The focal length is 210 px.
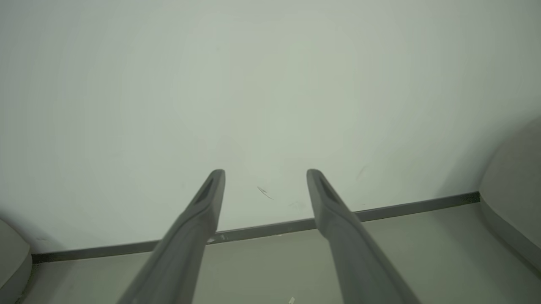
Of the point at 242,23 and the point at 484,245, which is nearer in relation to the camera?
the point at 242,23

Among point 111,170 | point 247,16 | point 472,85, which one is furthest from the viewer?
point 111,170

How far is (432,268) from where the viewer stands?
46.1 centimetres

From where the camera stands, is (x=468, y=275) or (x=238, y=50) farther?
(x=468, y=275)

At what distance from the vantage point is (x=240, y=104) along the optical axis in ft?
1.348

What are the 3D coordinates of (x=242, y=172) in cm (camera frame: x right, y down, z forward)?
(-6.8, 5.9, 49.5)

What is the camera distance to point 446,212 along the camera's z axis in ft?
1.896

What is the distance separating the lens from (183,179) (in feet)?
1.641

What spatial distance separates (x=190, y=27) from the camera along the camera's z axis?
33.9 cm

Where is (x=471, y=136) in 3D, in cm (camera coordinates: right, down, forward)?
(47.5, -2.8, 46.6)

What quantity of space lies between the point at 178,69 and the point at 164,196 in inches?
12.85

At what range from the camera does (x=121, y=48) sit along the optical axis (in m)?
0.350

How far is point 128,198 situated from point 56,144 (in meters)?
0.200

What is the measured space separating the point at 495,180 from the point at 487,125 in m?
0.127

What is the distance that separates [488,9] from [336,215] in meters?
0.519

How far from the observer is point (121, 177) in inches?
19.34

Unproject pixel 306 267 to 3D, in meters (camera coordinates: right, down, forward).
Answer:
(0.090, 0.301, 0.514)

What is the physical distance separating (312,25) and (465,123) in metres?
0.415

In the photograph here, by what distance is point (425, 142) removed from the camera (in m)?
0.470

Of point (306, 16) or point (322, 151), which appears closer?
point (306, 16)

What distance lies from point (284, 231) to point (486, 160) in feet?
1.863

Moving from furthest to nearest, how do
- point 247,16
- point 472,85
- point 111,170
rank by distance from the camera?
point 111,170 > point 472,85 > point 247,16

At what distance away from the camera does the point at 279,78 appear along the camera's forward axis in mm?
388
